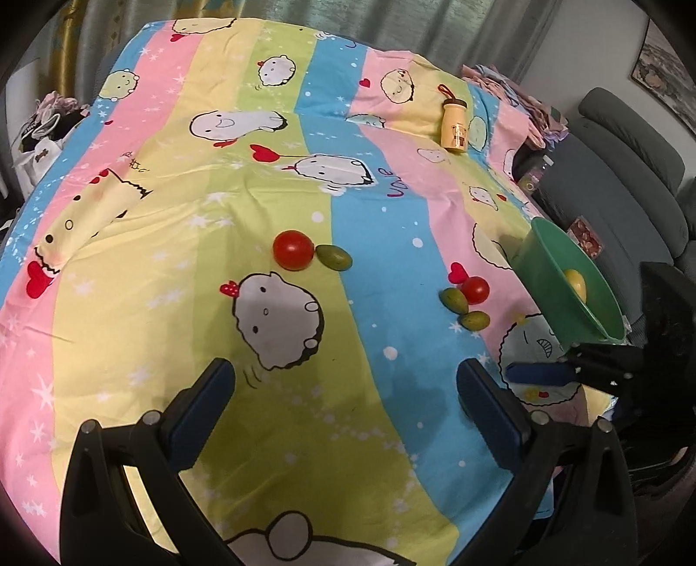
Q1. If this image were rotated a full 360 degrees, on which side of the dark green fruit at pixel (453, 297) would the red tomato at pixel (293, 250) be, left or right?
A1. left

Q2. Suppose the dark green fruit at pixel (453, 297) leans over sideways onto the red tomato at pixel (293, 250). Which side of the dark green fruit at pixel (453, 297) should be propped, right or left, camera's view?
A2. left

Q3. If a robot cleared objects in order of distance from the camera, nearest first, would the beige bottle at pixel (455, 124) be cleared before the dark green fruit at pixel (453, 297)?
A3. no

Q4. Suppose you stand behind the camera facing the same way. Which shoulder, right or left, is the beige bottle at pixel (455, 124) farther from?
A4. left

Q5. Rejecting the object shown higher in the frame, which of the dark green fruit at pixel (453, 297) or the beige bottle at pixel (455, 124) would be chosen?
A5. the dark green fruit

